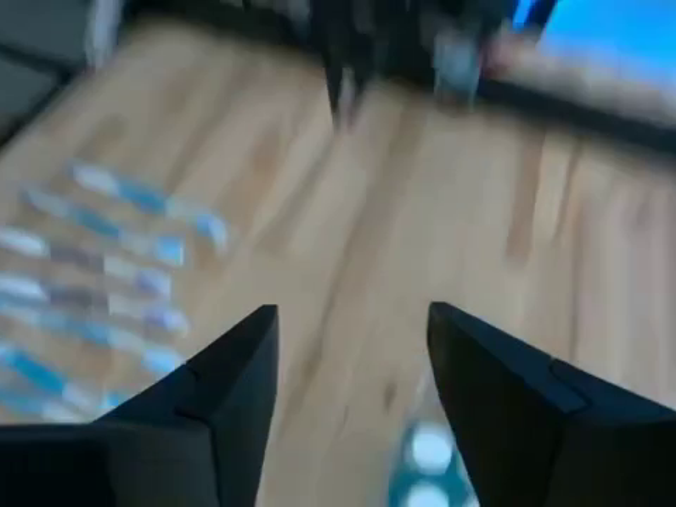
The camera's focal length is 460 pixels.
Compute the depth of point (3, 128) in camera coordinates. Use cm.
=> 47.2 centimetres
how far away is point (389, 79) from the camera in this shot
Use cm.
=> 56.8 centimetres
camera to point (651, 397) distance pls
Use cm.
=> 39.3 centimetres
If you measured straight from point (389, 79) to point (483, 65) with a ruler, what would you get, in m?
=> 0.118 metres
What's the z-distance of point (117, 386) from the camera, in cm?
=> 34.7 centimetres
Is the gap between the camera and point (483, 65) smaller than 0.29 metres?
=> no
